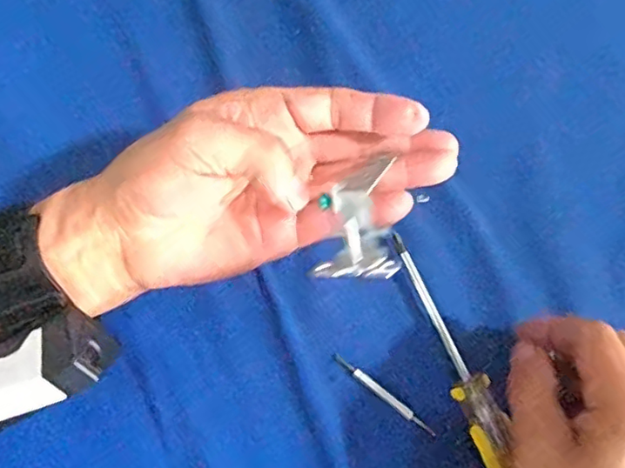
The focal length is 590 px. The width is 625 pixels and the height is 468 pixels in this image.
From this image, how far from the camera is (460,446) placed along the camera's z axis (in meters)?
0.322

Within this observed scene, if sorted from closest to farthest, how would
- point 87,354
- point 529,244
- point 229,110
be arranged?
point 87,354, point 229,110, point 529,244

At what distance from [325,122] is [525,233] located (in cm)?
16.9

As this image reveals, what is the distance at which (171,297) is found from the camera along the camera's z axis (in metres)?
0.370

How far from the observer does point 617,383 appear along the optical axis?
9.78 inches

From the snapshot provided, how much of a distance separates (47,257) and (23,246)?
12 mm

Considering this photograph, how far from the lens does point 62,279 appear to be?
0.277 meters

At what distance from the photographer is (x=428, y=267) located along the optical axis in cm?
36.9

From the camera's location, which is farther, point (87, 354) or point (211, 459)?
point (211, 459)

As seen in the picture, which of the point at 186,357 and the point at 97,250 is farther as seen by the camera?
the point at 186,357

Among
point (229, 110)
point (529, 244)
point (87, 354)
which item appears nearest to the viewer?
point (87, 354)

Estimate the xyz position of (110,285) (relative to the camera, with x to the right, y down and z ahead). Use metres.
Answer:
(-0.097, 0.025, 0.281)

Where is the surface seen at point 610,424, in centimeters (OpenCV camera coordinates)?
(12.3, 7.9, 24.2)

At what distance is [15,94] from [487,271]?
44.0 centimetres

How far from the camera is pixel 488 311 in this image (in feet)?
1.168

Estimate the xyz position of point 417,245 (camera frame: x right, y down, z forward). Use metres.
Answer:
(0.067, 0.007, 0.374)

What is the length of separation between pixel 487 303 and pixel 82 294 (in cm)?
23.1

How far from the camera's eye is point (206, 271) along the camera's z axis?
284mm

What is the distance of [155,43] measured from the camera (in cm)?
52.2

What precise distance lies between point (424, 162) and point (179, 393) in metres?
0.221

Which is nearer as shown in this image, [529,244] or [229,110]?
[229,110]

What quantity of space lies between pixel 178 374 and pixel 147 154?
177 millimetres

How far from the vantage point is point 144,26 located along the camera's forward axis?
1.694 ft
